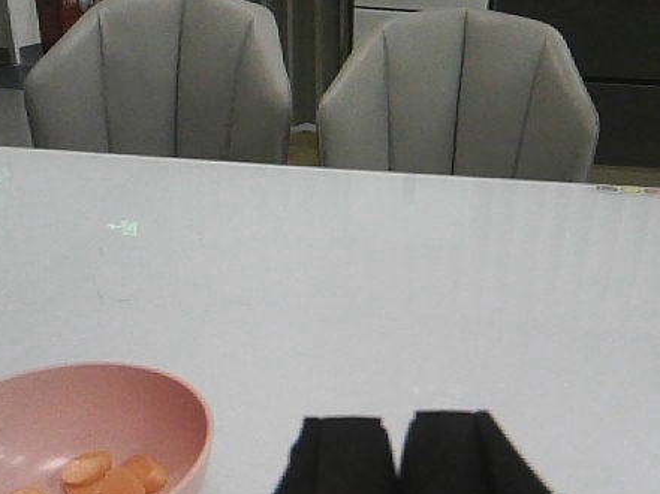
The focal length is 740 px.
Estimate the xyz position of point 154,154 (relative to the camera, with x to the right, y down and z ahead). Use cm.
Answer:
(-33.4, -17.6, 145.0)

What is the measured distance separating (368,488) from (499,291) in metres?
0.535

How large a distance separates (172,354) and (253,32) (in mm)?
969

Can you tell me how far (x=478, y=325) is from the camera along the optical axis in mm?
555

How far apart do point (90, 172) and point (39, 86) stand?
1.773ft

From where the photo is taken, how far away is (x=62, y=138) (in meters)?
1.378

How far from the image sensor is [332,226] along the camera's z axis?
0.745 meters

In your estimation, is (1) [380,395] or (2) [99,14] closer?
(1) [380,395]

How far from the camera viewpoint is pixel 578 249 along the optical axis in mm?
700

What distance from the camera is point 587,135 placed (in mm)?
1186

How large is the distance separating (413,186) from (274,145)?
491 mm

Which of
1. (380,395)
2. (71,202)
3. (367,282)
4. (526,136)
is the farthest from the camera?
(526,136)

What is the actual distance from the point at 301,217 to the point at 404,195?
0.139 m

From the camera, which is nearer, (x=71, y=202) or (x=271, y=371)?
(x=271, y=371)

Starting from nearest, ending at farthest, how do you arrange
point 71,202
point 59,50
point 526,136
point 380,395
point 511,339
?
1. point 380,395
2. point 511,339
3. point 71,202
4. point 526,136
5. point 59,50

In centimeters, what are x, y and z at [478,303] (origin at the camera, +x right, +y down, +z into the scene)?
(12.0, 4.6, 59.0)

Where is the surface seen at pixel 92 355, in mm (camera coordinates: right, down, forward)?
(-161, 74, 513)

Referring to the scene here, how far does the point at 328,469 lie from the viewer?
0.098 metres

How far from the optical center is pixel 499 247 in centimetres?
70.1

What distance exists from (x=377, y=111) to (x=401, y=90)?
0.061 meters

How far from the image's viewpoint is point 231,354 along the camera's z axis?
51.5 cm

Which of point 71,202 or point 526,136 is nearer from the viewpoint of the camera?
point 71,202

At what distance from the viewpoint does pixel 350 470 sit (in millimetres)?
98
